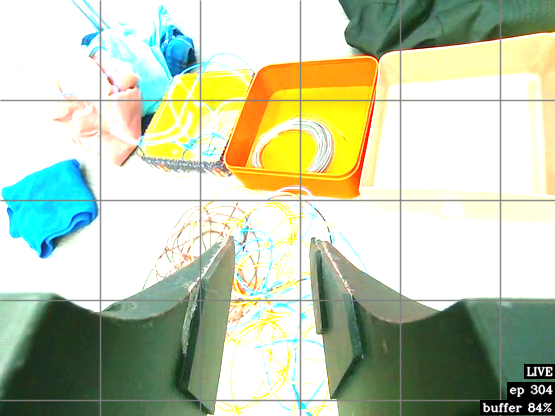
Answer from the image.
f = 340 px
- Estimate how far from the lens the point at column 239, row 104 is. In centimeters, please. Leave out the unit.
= 57.4
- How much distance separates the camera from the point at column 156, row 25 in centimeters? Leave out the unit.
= 65.6
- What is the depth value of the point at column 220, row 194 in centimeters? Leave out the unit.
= 51.0
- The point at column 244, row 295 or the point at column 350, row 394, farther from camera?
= point at column 244, row 295
